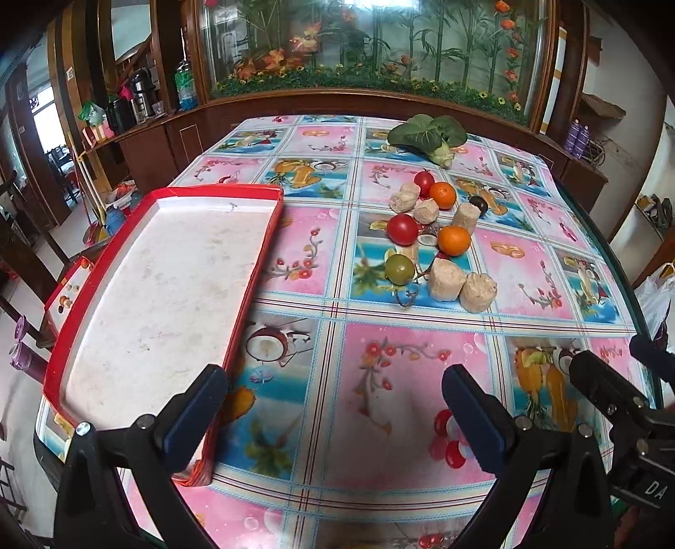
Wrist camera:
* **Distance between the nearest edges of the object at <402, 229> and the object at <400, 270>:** 3.1 centimeters
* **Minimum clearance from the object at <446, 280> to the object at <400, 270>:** 1.2 centimeters
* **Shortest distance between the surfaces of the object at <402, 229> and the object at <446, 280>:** 4.2 centimeters
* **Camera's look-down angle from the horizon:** 49°
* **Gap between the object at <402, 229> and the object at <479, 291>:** 6.7 centimeters
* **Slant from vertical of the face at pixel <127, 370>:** 89°
